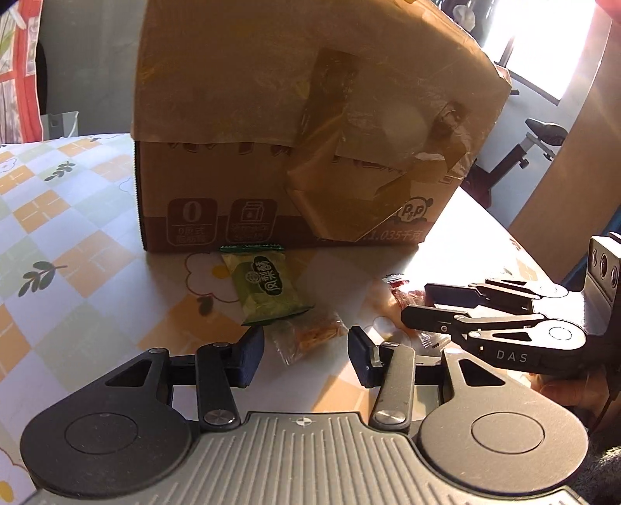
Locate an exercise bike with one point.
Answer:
(543,140)

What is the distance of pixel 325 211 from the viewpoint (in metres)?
0.186

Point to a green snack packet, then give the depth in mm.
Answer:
(266, 289), 199 mm

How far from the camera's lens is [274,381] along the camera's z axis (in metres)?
0.166

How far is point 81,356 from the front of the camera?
5.24 inches

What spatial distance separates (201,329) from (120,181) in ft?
0.655

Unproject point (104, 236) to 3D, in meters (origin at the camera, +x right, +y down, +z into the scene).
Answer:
(-0.167, -0.023, 0.202)

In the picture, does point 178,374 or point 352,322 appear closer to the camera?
point 178,374

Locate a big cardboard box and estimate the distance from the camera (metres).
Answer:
(294,128), 0.167 metres

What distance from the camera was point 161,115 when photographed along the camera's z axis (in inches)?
5.25

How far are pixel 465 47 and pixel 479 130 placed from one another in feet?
0.295

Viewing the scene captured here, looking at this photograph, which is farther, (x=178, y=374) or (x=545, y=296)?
(x=545, y=296)

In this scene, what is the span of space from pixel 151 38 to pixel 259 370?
0.200m

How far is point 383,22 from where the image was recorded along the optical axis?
4.83 inches

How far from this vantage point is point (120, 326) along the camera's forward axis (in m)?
0.158

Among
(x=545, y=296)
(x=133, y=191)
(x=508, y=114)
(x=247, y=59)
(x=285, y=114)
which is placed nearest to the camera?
(x=247, y=59)

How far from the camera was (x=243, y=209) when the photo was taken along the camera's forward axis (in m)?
0.203

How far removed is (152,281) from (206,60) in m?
0.150

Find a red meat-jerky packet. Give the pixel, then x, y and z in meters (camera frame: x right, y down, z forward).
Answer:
(403,296), at (0.084, 0.028, 0.238)

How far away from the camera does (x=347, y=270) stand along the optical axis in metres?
0.255

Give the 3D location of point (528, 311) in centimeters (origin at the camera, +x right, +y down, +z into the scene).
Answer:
(18.1, 3.9, 18.2)

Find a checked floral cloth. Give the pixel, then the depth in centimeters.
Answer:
[58, 217], 19.6 centimeters
